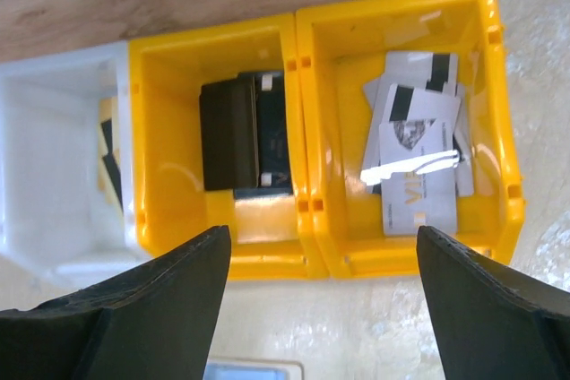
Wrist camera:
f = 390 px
Sideways move to line up with the white bin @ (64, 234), please. No need to be exact. Write numbers in words. left: two hundred twenty millimetres
Along the gripper's pointing direction, how far is the fingertip plane from the white bin? No need to be exact. Write numbers in words. one hundred three millimetres
